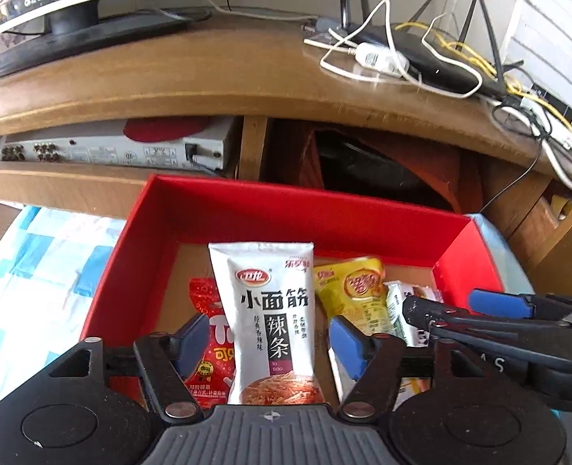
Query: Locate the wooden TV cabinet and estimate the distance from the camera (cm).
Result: [192, 80], 20.6 cm
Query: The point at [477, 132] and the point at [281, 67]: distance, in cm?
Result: Approx. 19.2 cm.
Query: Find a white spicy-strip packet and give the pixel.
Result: [273, 322]
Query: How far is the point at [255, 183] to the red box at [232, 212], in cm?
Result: Approx. 3.3 cm.
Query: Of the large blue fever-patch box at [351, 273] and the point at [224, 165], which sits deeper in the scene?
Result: Not in frame.
